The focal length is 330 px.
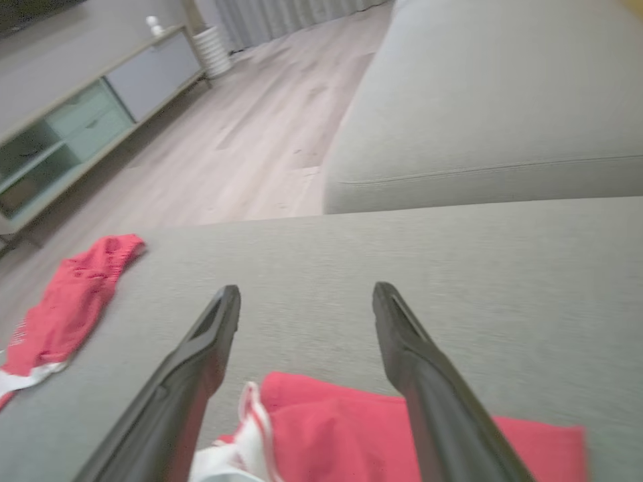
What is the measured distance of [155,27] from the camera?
8.416ft

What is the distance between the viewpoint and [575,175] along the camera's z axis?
1.400 ft

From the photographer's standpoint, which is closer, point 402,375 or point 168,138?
point 402,375

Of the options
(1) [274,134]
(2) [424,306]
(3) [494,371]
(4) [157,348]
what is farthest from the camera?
(1) [274,134]

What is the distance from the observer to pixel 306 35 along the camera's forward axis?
10.060 ft

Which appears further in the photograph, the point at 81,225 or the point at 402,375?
the point at 81,225

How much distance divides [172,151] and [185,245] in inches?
69.49

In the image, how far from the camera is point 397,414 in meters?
0.199

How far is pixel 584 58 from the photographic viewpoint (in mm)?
529

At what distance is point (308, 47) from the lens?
2.724m

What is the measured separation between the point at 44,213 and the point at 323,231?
2396 mm

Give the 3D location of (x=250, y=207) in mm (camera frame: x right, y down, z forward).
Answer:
(-271, -127, 1250)

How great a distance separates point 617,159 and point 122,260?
672mm

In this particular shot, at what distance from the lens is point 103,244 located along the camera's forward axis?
1.623 ft

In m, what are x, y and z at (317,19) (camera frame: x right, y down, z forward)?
(-0.046, -2.098, 3.267)

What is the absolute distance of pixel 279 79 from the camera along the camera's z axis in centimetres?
233.4

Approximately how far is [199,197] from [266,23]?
109.82 inches

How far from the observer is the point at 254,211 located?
1221 millimetres

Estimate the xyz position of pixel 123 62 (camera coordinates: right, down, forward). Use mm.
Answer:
(-1256, -1136, 2080)

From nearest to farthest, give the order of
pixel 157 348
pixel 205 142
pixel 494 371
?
pixel 494 371 < pixel 157 348 < pixel 205 142

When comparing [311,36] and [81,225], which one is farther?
[311,36]

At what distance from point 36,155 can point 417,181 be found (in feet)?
6.942

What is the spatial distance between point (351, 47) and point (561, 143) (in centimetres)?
222.2
